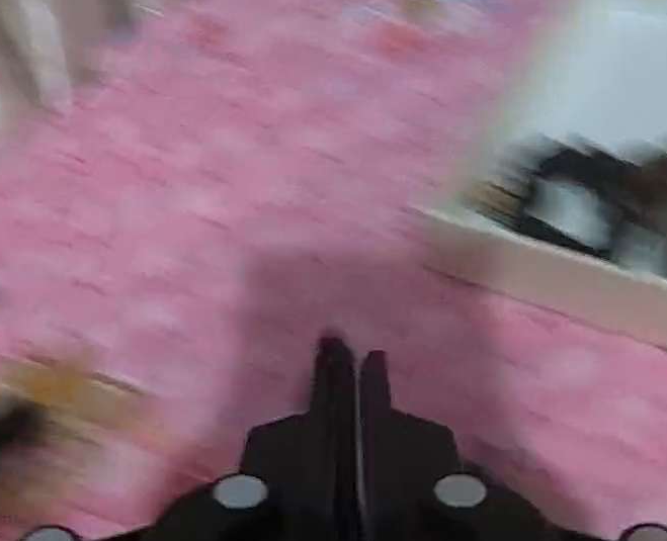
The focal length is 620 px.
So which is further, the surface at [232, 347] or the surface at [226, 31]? the surface at [226, 31]
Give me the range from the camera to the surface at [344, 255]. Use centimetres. approximately 25.7 centimeters
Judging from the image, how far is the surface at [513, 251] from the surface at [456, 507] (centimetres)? approximately 13.5 centimeters
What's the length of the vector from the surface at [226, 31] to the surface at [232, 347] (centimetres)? approximately 27.5 centimeters
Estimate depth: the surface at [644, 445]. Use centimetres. approximately 17.0 centimeters
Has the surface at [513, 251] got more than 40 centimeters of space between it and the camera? no
